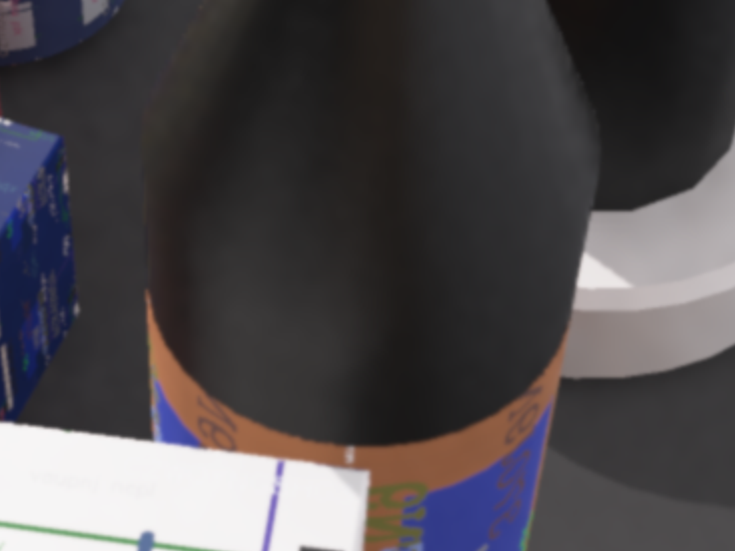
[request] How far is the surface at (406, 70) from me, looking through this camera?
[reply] 32 centimetres
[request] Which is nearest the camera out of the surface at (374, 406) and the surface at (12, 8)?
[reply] the surface at (374, 406)
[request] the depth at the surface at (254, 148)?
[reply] 33 centimetres
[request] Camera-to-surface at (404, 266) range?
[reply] 33 centimetres
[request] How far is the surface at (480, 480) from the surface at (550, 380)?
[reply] 2 centimetres
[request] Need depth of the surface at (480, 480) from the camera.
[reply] 38 centimetres
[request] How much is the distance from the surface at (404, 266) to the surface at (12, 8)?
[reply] 31 centimetres
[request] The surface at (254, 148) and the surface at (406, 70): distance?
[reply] 3 centimetres
